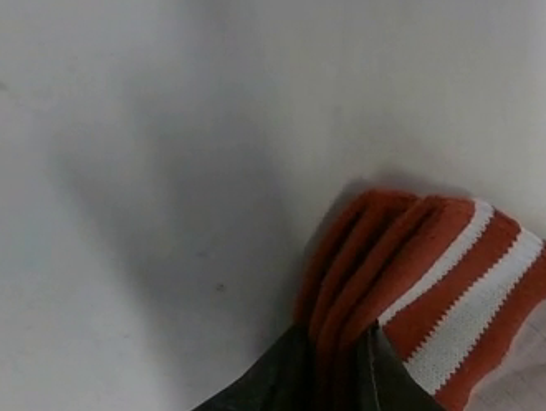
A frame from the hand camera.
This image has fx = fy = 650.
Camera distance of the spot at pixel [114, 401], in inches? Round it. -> about 6 in
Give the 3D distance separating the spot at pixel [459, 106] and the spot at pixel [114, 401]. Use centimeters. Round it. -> about 10 cm
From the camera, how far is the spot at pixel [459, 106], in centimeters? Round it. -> about 12 cm
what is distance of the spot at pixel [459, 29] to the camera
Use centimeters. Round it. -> about 12 cm
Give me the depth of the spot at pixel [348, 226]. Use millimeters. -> about 131 mm
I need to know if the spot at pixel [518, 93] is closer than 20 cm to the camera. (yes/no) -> yes
